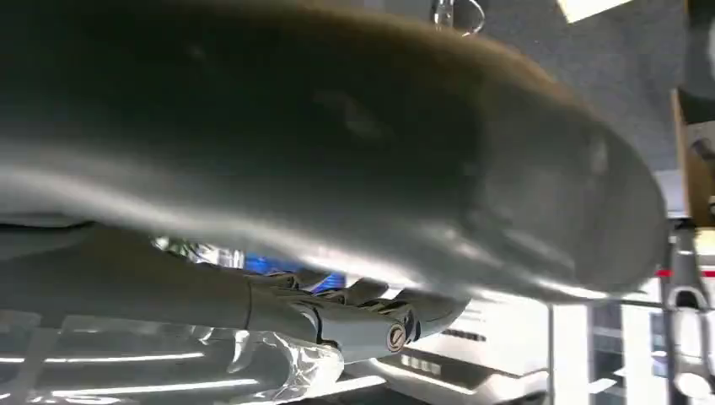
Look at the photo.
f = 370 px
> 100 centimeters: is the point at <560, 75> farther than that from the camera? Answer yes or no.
yes
